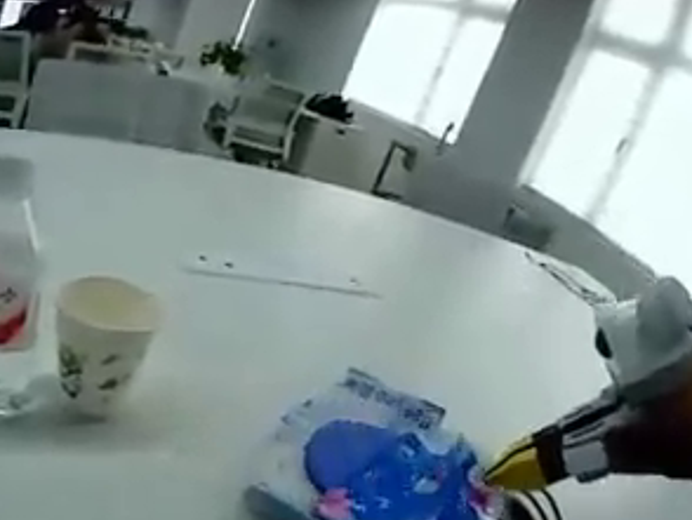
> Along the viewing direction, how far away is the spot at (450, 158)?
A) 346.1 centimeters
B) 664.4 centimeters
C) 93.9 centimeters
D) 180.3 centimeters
A
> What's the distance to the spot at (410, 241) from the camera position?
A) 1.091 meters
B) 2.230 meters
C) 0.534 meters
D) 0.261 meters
A
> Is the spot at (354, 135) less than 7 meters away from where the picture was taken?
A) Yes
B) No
A
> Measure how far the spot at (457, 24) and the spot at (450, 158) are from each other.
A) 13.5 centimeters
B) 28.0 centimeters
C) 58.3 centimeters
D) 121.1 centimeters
D
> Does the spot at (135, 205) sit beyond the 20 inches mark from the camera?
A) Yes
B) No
A
